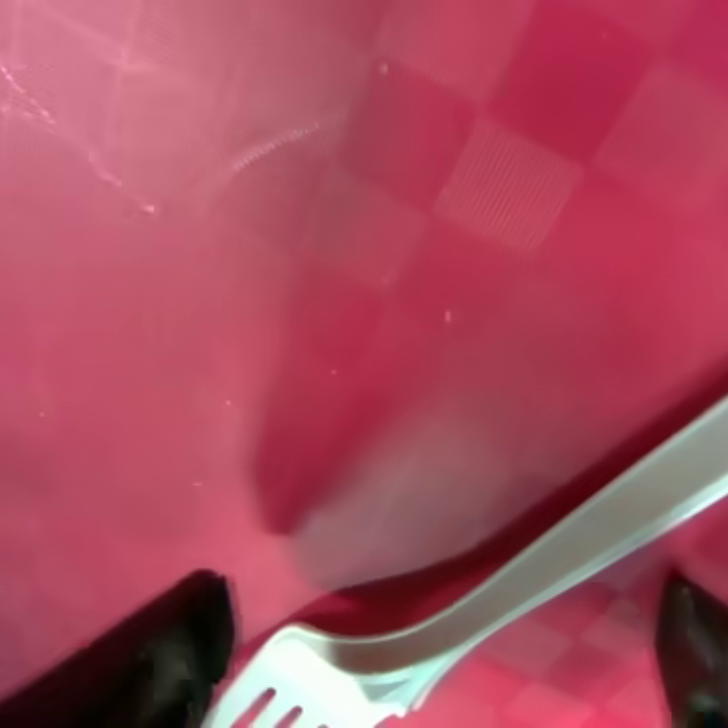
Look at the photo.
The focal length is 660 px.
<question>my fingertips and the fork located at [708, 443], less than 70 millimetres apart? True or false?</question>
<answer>true</answer>
